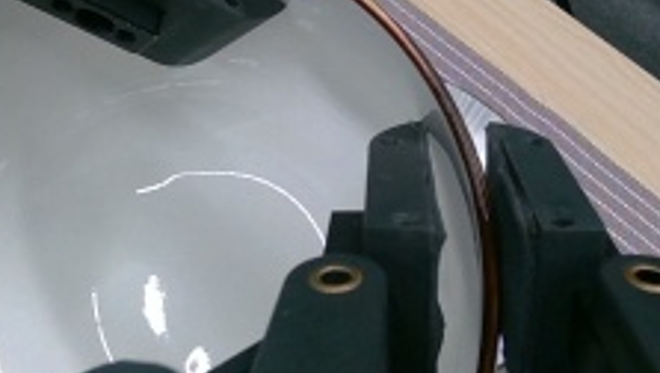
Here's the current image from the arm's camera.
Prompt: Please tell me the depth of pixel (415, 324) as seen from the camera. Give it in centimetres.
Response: 6.9 centimetres

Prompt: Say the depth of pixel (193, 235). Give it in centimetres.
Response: 15.7 centimetres

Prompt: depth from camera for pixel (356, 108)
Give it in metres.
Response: 0.120 metres

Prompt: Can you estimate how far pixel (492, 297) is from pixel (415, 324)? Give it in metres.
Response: 0.013 metres

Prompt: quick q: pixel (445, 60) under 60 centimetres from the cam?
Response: yes

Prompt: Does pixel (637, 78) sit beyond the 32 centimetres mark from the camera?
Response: yes

